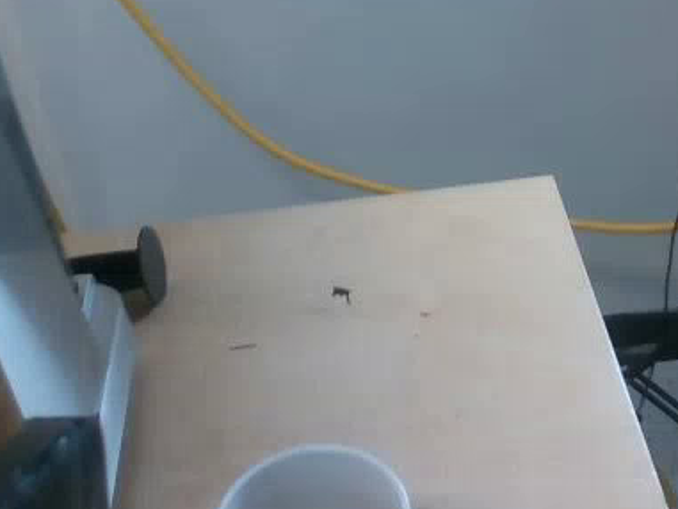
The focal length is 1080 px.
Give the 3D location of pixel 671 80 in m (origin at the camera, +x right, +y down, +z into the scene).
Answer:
(0.369, -0.192, 1.184)

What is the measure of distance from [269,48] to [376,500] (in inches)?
29.97

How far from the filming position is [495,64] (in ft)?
3.83

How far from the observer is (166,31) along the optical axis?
114.5 cm

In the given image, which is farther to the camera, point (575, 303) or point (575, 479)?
point (575, 303)

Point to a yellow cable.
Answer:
(178, 66)

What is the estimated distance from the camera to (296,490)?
481 millimetres

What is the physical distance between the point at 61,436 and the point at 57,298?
438 mm

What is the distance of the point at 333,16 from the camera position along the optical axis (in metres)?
1.13

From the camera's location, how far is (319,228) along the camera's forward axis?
2.460ft

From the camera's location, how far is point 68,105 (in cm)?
119.6

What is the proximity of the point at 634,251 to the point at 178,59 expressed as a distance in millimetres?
615

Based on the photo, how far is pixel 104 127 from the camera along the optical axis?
1.21 m

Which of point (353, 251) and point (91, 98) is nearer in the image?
point (353, 251)

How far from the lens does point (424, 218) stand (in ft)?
2.45

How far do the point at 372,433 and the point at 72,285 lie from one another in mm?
180

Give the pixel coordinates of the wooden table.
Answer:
(427,315)

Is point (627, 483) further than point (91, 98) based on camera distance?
No

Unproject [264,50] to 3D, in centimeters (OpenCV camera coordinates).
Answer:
(-7.9, -21.6, 115.6)
